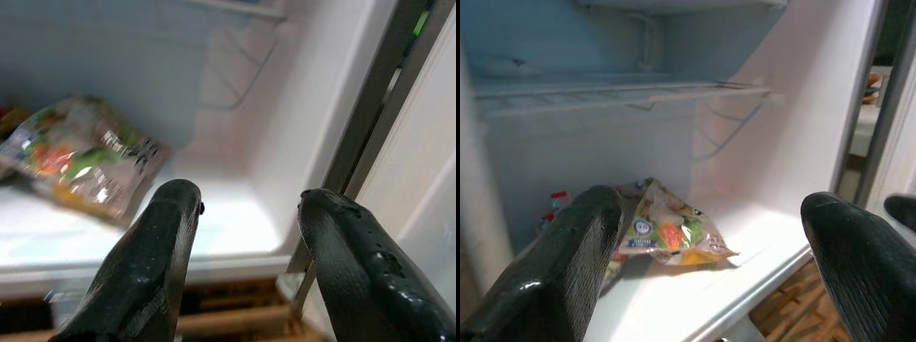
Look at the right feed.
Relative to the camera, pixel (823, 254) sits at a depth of 9 cm.
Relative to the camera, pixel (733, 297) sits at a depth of 28 cm.
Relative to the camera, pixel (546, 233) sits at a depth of 7 cm.
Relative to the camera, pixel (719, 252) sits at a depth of 32 cm.
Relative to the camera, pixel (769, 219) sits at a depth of 40 cm.
